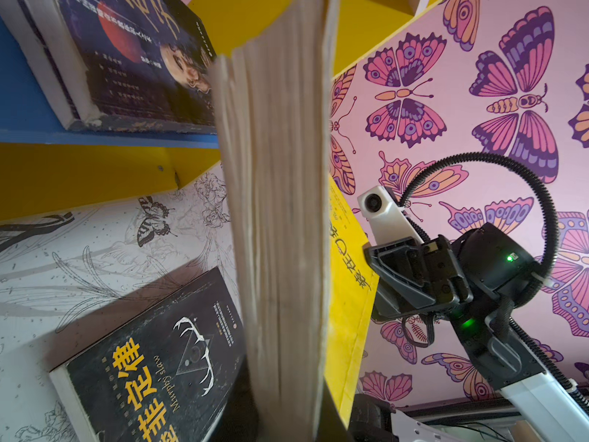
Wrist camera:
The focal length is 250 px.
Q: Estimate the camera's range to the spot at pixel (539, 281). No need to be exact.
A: Approx. 28 centimetres.
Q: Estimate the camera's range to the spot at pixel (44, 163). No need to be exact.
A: Approx. 24 centimetres.
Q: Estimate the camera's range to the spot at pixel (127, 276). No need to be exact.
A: Approx. 29 centimetres.
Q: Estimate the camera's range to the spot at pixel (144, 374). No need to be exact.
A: Approx. 24 centimetres.
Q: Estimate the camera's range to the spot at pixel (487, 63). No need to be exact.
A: Approx. 54 centimetres.
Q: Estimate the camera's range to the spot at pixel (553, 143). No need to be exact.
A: Approx. 54 centimetres.
